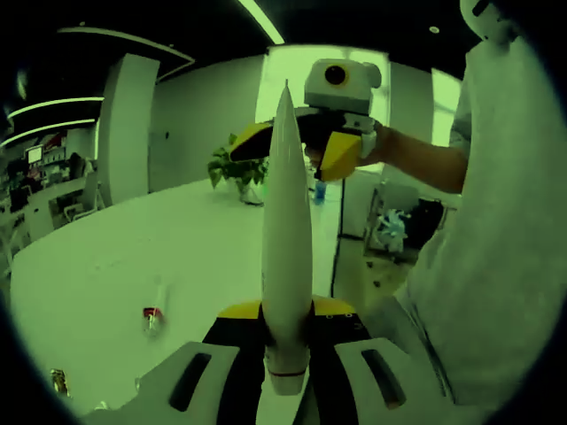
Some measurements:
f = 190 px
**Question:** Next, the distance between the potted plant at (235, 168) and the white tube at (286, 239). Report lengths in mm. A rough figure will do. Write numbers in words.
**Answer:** nine hundred seventy-four millimetres

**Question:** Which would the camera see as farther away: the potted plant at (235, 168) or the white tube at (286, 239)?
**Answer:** the potted plant

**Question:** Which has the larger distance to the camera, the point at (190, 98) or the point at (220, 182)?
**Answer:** the point at (190, 98)

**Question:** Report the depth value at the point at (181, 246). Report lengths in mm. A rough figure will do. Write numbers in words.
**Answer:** five hundred twenty millimetres

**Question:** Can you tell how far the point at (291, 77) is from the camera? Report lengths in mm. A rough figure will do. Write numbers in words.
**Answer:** two thousand forty-three millimetres

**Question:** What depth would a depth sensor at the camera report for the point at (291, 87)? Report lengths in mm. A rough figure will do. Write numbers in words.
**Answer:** two thousand eighty millimetres

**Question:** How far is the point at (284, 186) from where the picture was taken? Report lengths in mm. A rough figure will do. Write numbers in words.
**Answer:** eighty-three millimetres

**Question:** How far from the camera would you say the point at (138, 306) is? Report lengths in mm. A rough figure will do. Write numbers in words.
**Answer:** two hundred sixty-five millimetres

